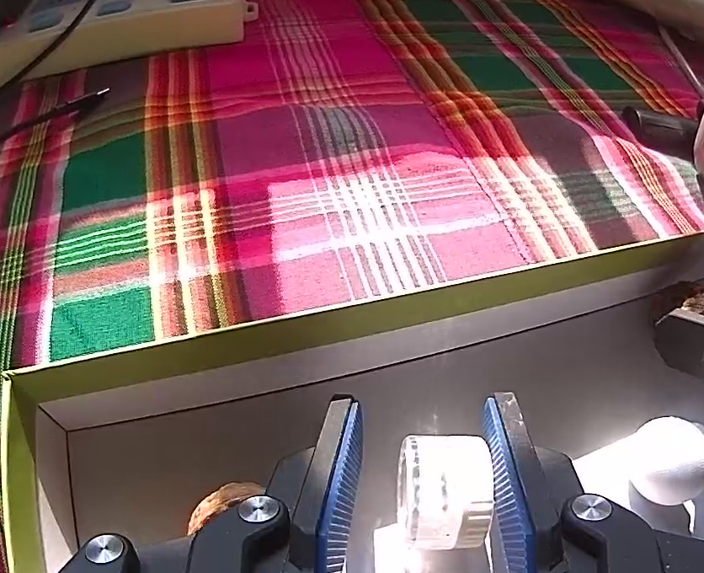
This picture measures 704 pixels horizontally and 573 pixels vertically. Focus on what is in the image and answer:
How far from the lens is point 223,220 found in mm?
177

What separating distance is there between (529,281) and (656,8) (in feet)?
1.13

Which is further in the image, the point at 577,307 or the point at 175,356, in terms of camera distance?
the point at 577,307

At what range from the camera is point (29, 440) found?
103mm

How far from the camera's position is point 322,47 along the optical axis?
25.2 cm

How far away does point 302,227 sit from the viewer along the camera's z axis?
177 mm

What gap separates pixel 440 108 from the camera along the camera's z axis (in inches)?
8.92

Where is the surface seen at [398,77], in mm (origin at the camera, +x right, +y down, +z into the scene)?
(21, -102, 240)

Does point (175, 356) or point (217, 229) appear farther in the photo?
point (217, 229)

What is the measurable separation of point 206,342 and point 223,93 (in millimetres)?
150

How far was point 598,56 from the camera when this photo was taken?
28.4cm

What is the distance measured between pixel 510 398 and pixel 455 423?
30mm

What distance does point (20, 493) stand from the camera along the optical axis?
9.1 centimetres

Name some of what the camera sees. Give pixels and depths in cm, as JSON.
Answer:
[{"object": "white power strip", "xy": [156, 30], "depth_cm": 23.1}]

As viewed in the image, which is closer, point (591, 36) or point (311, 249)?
point (311, 249)

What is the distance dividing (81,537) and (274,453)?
59mm

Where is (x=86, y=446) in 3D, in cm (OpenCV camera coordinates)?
(-7.5, 4.4, 12.6)

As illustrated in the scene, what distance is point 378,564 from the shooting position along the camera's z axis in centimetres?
11.6
